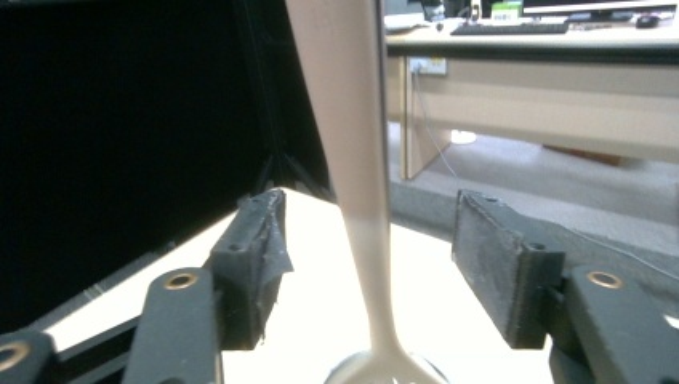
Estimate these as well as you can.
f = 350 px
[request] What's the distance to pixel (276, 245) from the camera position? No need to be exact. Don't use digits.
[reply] nine centimetres
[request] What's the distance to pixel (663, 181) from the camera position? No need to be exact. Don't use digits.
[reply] one hundred seventy-four centimetres
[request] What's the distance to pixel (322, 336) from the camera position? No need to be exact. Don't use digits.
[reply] thirty-nine centimetres
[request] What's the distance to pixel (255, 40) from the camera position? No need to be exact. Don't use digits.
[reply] one hundred thirty-two centimetres
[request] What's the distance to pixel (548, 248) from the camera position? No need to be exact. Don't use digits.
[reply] seven centimetres
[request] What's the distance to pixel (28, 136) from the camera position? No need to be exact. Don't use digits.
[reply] one hundred five centimetres
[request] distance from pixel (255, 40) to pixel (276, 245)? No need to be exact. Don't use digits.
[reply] one hundred forty centimetres
